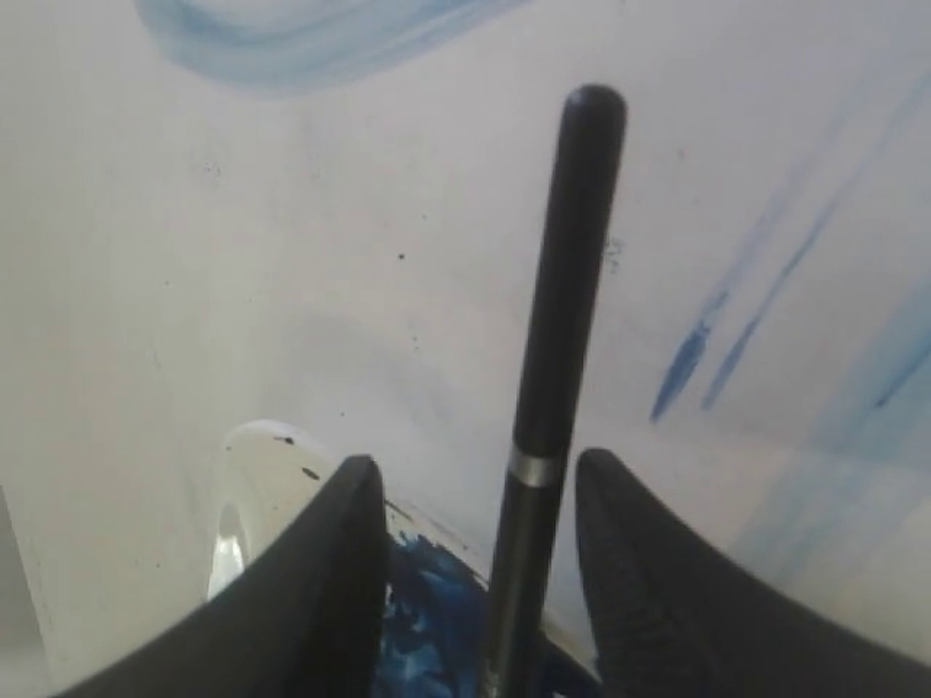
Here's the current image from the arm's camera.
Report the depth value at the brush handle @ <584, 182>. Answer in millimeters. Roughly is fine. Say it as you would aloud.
One hundred twenty-seven millimetres

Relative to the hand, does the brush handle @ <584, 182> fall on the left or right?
Right

